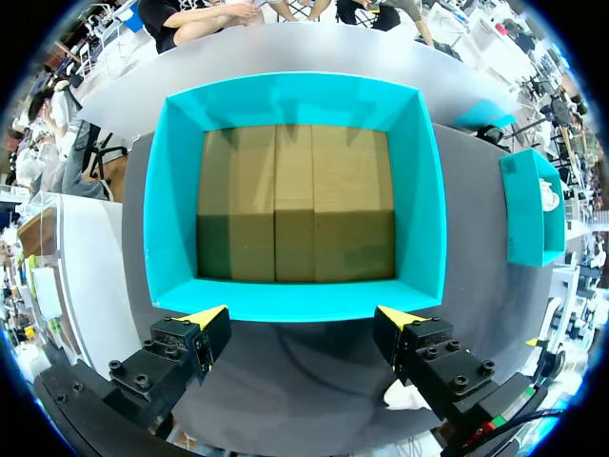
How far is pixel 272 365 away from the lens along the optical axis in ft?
1.110

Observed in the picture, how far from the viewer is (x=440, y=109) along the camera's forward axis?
803 millimetres

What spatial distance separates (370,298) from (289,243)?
15.7 centimetres

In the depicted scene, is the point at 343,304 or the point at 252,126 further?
the point at 252,126

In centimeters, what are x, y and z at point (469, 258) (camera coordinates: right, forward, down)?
(38.2, 34.2, 5.8)

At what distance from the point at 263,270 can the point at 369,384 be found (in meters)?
0.351

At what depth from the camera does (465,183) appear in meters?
0.340

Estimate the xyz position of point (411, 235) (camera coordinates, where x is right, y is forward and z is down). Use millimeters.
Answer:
(165, 275, 4)

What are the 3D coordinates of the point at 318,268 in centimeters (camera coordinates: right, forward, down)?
(2.6, 33.2, 5.8)

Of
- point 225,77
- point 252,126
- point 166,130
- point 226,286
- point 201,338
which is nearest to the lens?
point 201,338

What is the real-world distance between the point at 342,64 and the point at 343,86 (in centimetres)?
63.0

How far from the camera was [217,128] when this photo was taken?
321mm

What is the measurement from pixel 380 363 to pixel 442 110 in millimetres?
1290

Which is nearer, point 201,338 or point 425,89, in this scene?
point 201,338

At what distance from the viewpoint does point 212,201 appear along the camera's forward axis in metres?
0.331

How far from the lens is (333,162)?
332 mm

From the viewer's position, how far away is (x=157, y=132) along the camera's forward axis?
195mm

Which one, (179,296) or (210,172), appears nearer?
(179,296)

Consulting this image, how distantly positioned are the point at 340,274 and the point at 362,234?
7.7 cm

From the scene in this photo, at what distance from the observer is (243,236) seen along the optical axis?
0.331 m

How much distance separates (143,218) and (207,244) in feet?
0.608

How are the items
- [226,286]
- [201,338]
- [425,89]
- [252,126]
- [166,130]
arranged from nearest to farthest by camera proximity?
1. [201,338]
2. [166,130]
3. [226,286]
4. [252,126]
5. [425,89]

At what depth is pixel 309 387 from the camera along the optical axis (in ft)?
1.113
